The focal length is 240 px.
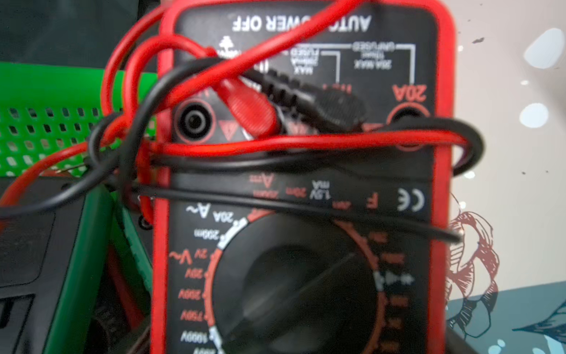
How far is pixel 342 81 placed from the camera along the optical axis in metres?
0.061

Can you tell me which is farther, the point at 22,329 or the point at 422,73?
the point at 22,329

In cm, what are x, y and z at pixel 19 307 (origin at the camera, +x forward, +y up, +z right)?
(10.1, -4.9, -10.6)

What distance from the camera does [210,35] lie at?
0.065 meters

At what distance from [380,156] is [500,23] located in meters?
0.339

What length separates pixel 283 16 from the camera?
0.063 meters

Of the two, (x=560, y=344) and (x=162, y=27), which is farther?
(x=560, y=344)

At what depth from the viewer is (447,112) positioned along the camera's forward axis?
0.059 meters

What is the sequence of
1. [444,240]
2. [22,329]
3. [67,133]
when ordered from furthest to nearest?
[67,133] → [22,329] → [444,240]

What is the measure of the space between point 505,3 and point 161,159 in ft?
1.252

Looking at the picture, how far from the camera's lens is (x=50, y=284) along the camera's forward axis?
10.7 centimetres

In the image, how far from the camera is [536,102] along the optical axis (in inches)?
9.75

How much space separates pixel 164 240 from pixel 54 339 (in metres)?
0.082

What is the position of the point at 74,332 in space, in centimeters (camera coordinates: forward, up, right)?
(10.7, -6.2, -8.9)

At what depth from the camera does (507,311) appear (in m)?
0.278

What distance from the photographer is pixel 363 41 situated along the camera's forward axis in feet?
0.198

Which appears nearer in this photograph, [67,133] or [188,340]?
[188,340]

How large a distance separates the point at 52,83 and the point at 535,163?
16.41 inches

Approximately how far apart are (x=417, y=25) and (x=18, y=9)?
1.202ft

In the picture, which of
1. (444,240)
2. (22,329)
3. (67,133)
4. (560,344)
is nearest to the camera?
(444,240)

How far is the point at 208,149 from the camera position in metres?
0.061

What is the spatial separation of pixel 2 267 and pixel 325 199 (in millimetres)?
139

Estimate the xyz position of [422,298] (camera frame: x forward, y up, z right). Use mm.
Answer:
(60, -28, 35)
